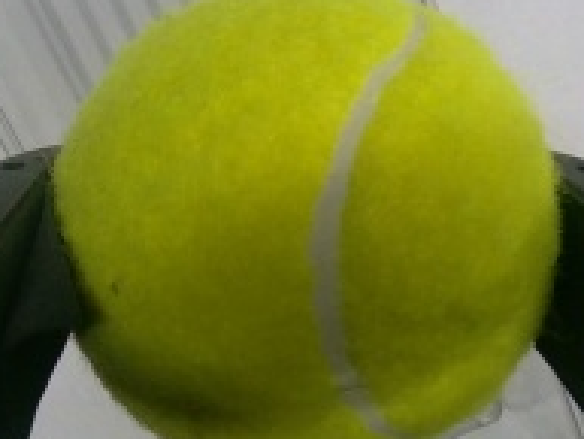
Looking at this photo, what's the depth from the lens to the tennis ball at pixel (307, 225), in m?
~0.076 m
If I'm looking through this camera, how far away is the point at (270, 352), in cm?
~8.0 cm
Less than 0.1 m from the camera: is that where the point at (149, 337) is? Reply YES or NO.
YES
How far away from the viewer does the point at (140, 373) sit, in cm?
~8.5 cm
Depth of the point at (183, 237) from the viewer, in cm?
~7.8 cm
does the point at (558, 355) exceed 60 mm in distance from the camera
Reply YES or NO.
YES
